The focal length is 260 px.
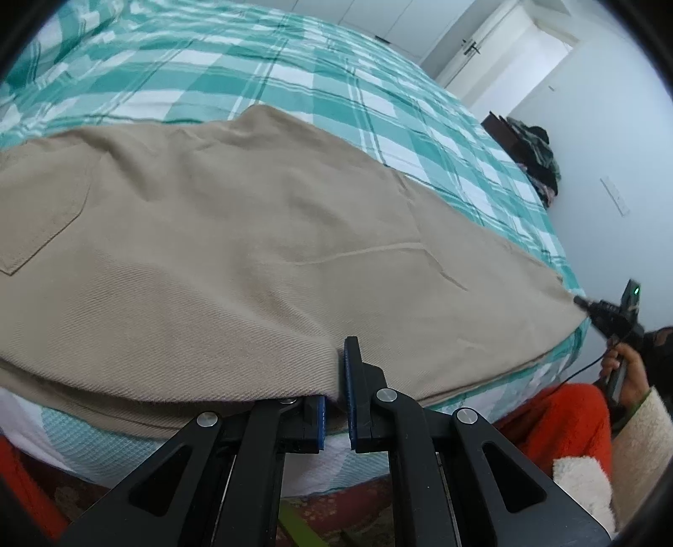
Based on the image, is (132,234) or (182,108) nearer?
(132,234)

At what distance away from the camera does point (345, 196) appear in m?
0.20

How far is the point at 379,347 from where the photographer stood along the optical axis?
5.49 inches

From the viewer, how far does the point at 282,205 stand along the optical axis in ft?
0.56

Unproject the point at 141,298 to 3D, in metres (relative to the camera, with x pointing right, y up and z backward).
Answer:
(-0.087, -0.009, -0.095)

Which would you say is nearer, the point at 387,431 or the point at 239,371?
the point at 387,431

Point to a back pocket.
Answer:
(42, 214)

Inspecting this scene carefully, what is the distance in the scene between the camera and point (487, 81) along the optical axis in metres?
1.81

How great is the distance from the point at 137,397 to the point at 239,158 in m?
0.18

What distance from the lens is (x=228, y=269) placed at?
130 millimetres

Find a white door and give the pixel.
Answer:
[478,44]

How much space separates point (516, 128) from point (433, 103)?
1.52 m

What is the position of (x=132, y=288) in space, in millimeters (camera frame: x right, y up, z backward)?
(-94, -5, -96)

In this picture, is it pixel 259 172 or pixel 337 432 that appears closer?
pixel 337 432

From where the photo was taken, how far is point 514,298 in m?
0.24

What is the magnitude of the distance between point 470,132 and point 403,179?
64.3cm

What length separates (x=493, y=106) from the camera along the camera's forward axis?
187.1 cm

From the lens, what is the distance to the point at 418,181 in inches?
12.12

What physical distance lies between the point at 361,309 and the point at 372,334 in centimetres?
1.6
